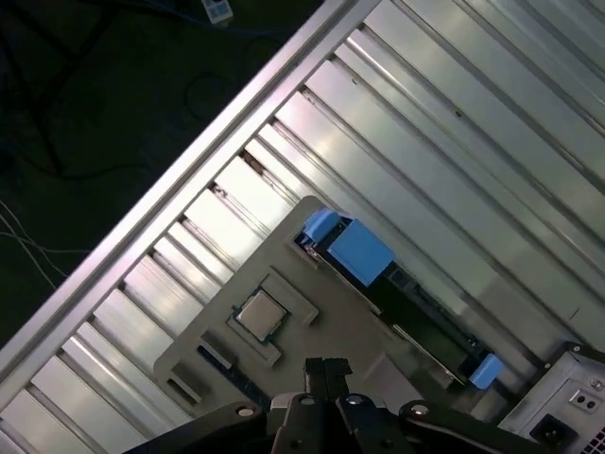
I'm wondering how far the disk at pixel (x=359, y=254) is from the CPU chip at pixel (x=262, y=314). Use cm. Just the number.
16.3

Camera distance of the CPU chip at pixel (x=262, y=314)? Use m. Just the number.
0.316

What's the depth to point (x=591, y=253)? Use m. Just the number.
0.339

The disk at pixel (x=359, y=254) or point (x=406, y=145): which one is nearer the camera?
disk at pixel (x=359, y=254)

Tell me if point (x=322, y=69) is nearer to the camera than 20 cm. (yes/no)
No

